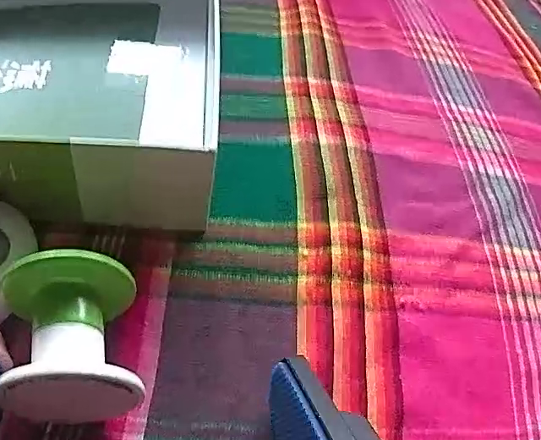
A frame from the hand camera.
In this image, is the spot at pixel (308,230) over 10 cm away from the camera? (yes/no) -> yes
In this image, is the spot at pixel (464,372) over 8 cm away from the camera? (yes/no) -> yes
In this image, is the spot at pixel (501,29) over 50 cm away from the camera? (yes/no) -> no
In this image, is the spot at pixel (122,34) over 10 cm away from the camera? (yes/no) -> yes
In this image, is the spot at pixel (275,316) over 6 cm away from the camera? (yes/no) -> yes
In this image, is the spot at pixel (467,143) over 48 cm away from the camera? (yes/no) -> no
